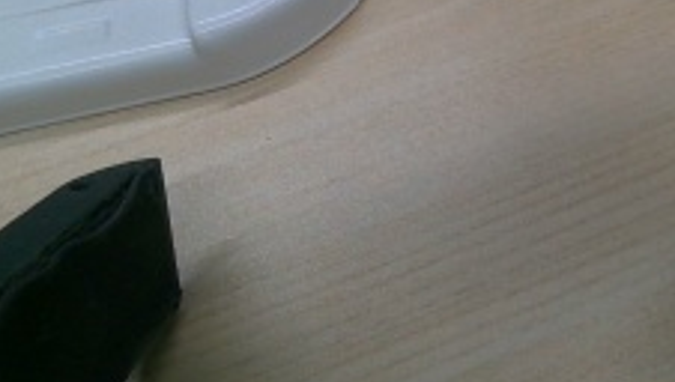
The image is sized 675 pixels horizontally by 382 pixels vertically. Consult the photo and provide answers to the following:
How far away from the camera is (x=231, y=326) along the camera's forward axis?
102mm

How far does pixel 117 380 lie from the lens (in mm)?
78

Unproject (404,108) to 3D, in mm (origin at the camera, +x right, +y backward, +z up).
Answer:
(12, -112, 14)

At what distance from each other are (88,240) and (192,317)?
1.35 inches

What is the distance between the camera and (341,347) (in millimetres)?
99

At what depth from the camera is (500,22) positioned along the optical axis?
116 mm

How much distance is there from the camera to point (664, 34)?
4.34 inches

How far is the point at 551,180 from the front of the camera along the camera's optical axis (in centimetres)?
10.3

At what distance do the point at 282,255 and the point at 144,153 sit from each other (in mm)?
31

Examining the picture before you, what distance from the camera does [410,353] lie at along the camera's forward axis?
0.10 meters

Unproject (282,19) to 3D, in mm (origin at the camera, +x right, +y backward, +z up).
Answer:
(-9, -112, 30)

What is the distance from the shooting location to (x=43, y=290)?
0.217ft

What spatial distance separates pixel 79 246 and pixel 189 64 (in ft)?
0.16

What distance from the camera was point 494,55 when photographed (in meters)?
0.11

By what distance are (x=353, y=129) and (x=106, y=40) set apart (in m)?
0.04

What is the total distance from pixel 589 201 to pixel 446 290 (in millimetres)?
28

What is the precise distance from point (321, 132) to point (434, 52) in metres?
0.03

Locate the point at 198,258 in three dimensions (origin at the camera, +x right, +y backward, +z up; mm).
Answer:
(-21, -107, -10)
